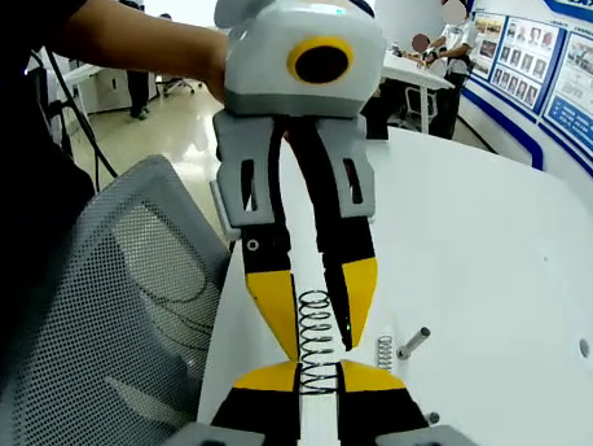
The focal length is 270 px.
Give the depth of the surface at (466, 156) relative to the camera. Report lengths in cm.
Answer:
approximately 67 centimetres
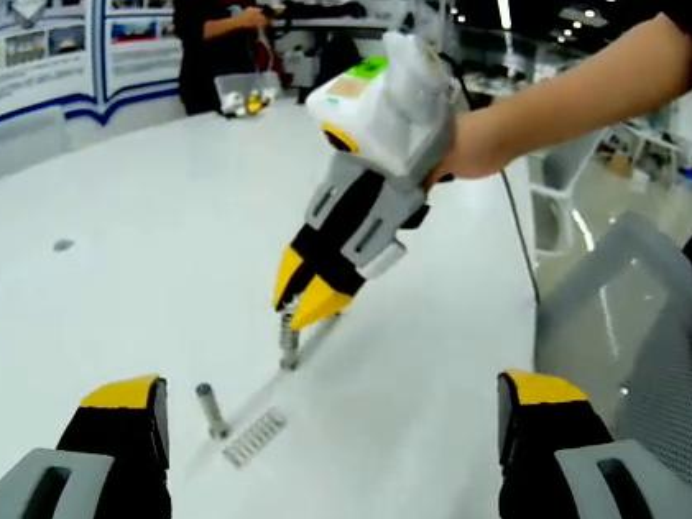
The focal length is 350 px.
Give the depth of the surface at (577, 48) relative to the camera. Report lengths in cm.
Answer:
approximately 378 centimetres
